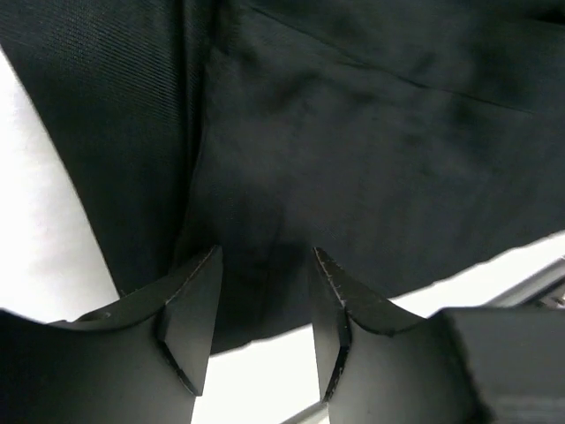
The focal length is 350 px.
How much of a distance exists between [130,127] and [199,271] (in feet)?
0.186

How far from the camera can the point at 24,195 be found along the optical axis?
4.57 inches

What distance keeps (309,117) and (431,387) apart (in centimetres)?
12.2

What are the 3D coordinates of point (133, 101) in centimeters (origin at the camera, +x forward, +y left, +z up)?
(11.9, 4.9, 3.9)

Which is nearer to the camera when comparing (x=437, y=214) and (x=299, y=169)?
(x=299, y=169)

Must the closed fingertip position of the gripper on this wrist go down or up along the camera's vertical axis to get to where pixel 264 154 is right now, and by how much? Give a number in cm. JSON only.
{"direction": "up", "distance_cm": 4.2}

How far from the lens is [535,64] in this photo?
194 mm

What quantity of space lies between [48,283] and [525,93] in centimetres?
26.6

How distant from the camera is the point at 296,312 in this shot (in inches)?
7.95

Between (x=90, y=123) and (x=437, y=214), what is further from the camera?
(x=437, y=214)

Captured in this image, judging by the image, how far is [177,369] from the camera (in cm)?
9.1

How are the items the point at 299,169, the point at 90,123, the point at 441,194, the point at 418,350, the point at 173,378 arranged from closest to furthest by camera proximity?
the point at 418,350, the point at 173,378, the point at 90,123, the point at 299,169, the point at 441,194

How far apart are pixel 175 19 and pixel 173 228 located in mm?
79

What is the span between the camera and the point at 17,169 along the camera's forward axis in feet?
0.367

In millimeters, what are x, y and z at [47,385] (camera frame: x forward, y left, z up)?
(46, 30, -23)

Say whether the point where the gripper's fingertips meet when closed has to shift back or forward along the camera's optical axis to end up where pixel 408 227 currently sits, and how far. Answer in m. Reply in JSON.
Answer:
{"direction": "forward", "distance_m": 0.058}

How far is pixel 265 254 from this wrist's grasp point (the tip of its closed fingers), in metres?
0.022

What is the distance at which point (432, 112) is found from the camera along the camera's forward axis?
7.03 inches

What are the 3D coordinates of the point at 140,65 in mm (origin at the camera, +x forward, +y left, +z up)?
(115, 45, 50)

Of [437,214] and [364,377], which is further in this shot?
[437,214]

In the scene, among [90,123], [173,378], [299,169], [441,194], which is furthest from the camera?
[441,194]

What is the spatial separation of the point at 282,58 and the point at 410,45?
6.5 centimetres

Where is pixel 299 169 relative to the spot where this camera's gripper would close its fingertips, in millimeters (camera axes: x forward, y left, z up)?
(5, -16, 37)

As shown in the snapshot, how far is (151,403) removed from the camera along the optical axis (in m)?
0.076

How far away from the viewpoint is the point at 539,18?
182mm

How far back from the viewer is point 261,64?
0.128 m

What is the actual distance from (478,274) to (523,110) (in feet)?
0.564
